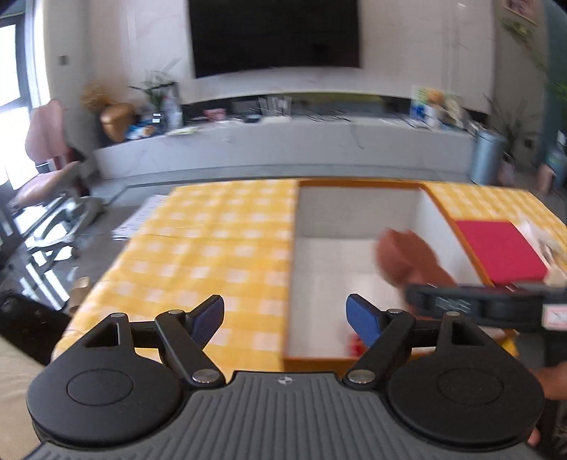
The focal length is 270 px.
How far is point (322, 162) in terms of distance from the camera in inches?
68.41

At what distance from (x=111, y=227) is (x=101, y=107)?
1.223 metres

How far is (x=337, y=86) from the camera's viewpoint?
162.2 cm

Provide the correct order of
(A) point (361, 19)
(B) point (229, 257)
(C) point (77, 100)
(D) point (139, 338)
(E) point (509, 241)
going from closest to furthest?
(D) point (139, 338), (E) point (509, 241), (B) point (229, 257), (A) point (361, 19), (C) point (77, 100)

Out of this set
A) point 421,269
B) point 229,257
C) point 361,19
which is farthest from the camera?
point 361,19

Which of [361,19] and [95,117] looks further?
[95,117]

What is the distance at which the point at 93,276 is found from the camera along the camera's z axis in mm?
1009

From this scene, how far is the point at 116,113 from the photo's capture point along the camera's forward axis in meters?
1.651

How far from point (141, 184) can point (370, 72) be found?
185.5 centimetres

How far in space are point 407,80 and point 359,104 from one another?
41.9 centimetres

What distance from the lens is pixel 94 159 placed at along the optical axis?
1954mm

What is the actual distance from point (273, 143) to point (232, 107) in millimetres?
474

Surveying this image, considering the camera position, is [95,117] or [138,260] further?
[95,117]

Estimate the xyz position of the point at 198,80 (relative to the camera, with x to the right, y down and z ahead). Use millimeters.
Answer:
(-643, -1166, 1657)

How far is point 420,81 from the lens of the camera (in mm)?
1496

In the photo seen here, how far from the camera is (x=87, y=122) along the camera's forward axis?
1752 millimetres

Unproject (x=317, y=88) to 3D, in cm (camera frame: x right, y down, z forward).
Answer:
(22.5, -103.9, 164.8)

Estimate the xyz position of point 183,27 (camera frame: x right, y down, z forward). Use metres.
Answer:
(-0.748, -1.537, 1.385)

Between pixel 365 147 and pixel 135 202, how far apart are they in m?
1.567

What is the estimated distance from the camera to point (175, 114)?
70.00 inches

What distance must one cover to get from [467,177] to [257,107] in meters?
1.626

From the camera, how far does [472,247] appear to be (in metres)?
0.249

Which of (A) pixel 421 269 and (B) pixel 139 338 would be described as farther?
(A) pixel 421 269
